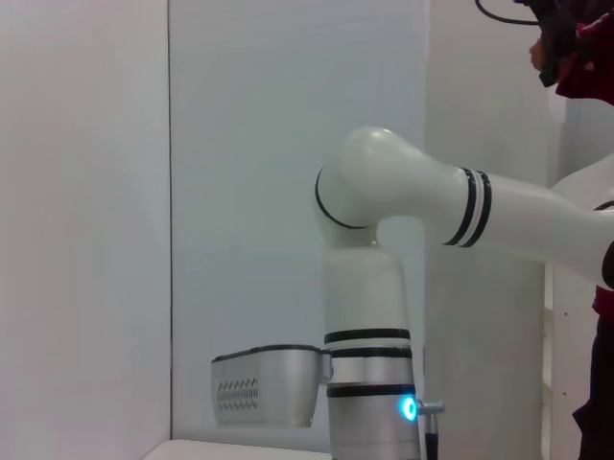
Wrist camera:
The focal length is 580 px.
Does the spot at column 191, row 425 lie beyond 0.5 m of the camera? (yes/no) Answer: Yes
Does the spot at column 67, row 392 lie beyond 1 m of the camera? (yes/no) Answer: No
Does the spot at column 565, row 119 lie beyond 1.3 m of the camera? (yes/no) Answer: Yes
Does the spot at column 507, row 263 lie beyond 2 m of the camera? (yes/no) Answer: No
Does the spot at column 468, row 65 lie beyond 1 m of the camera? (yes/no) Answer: Yes
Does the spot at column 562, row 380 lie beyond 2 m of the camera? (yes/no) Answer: No
